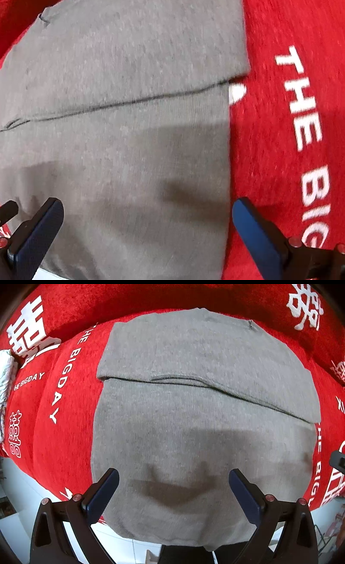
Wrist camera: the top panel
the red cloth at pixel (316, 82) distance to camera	16.4 centimetres.
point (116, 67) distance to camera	19.8 centimetres.
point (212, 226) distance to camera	16.7 centimetres.
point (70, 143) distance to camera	22.2 centimetres.
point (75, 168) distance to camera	21.5 centimetres.
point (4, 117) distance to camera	27.7 centimetres.
